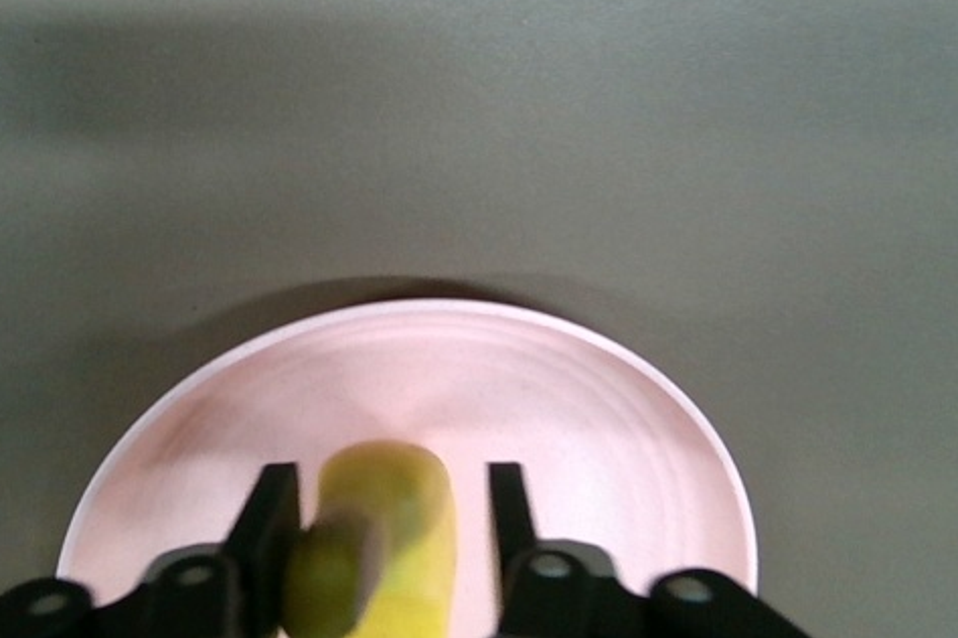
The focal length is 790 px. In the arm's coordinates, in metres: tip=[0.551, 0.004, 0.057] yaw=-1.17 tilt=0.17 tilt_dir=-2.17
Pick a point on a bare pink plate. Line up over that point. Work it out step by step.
Bare pink plate: at (472, 381)
Spot straight below the gripper: (392, 509)
Gap right in the picture ≈ 0.025 m
Gap up in the picture ≈ 0.002 m
Picture right, in the arm's axes = (cos(yaw), sin(yaw)) = (cos(-1.17), sin(-1.17)) = (0.390, -0.921)
Picture up, in the arm's axes = (-sin(yaw), cos(yaw)) = (0.921, 0.390)
Move = gap right * picture right + gap up * picture up = 0.025 * (0.390, -0.921) + 0.002 * (0.921, 0.390) = (0.012, -0.022) m
Goal = tip + move = (0.551, 0.004) + (0.012, -0.022) = (0.563, -0.018) m
Length of the move = sqrt(0.012^2 + (-0.022)^2) = 0.025 m
Lined up before the move (within 0.02 m)? 0.025 >= 0.02, so no
